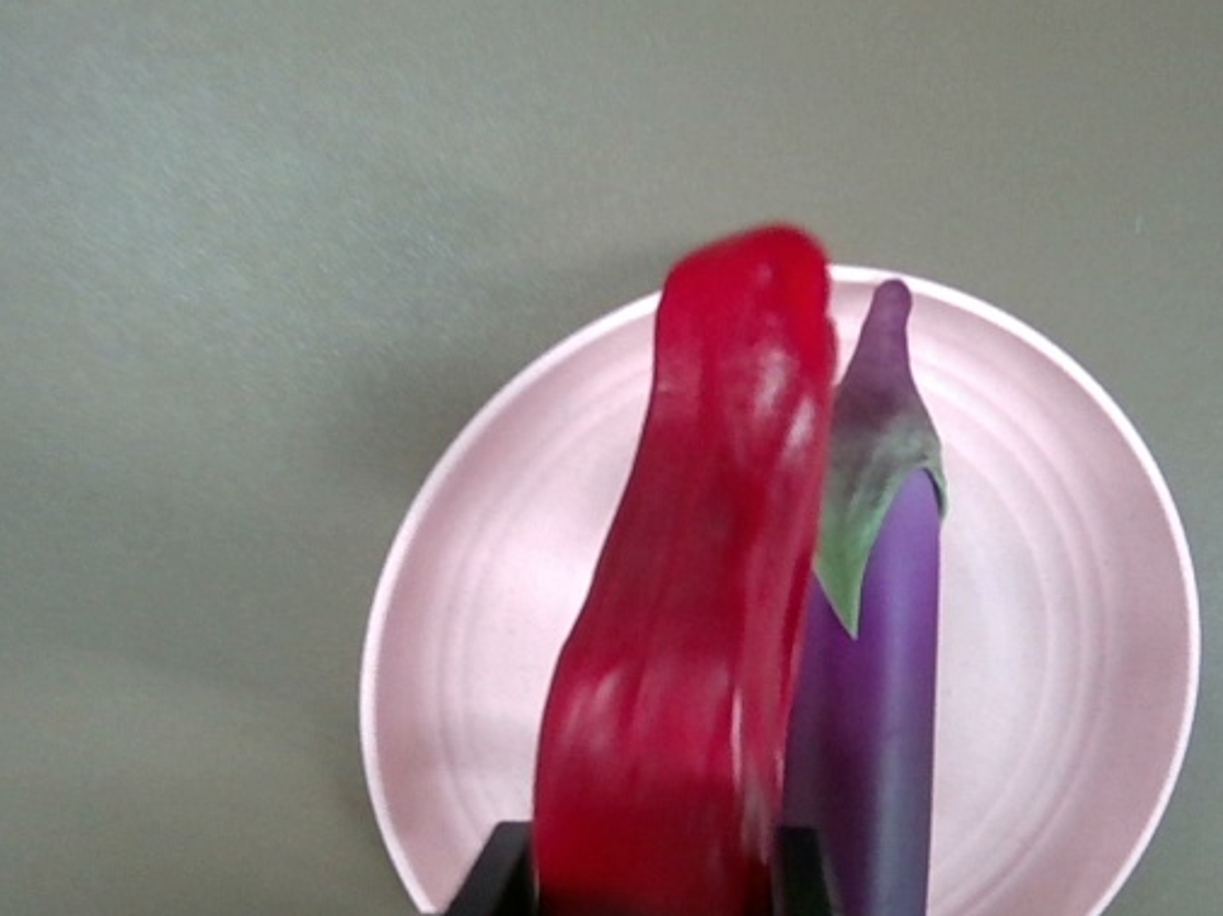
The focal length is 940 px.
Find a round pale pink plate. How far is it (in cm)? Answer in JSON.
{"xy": [1069, 663], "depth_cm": 24.3}
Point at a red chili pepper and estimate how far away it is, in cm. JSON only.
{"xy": [675, 670], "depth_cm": 12.7}
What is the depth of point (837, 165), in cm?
22.1
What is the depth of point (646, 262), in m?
0.218
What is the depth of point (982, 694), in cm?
24.4
